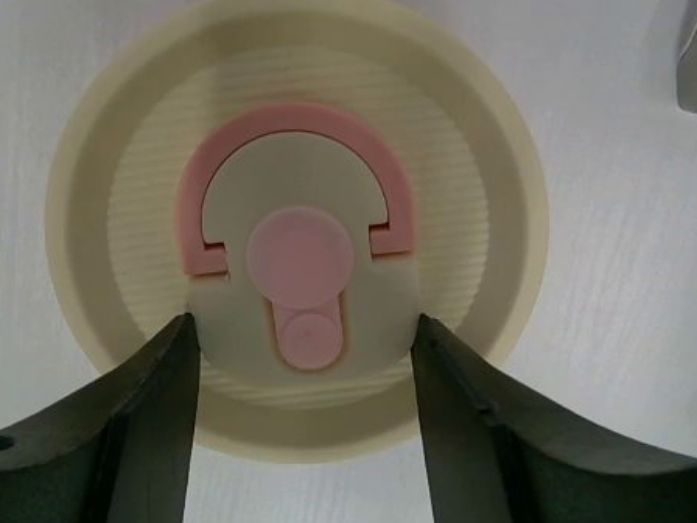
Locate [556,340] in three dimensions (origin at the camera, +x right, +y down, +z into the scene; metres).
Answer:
(0.075, 0.028, 0.223)

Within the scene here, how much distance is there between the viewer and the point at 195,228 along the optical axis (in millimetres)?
139

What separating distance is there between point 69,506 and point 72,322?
97mm

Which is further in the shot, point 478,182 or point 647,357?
point 647,357

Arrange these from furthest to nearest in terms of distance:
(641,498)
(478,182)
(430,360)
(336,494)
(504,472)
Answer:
(336,494)
(478,182)
(430,360)
(504,472)
(641,498)

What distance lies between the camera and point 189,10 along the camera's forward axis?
13.2cm

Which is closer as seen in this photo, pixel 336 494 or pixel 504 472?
pixel 504 472

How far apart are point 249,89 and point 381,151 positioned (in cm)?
3.4

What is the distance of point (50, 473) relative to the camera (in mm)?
59

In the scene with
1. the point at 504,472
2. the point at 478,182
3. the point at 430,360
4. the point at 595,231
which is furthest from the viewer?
the point at 595,231

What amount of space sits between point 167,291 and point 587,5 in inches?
5.85

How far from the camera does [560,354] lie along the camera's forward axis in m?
0.225

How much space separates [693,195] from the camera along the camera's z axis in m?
0.208

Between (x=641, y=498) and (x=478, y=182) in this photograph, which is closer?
(x=641, y=498)

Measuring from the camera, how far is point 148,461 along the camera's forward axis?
0.092m

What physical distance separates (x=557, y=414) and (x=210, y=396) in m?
0.095

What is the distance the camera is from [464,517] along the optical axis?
0.102m

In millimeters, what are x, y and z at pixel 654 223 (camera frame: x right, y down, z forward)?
(104, -13, 210)

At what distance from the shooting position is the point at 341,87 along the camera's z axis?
5.54 inches

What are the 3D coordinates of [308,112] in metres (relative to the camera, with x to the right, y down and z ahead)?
(-0.009, -0.033, 0.133)

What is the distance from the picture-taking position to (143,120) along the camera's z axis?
0.464 feet

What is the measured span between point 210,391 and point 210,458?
0.280 ft

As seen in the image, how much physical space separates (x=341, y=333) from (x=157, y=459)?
58 mm
